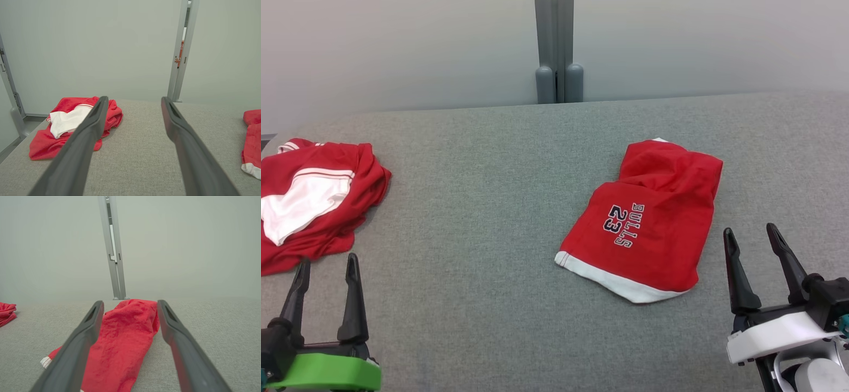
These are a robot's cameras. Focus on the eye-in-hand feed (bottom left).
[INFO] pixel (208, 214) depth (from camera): 60.5cm.
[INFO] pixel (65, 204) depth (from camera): 65.1cm.
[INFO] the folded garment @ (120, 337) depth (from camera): 23.2cm.
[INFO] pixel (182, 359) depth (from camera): 6.7cm.
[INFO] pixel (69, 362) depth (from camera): 6.0cm.
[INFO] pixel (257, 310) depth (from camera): 37.8cm.
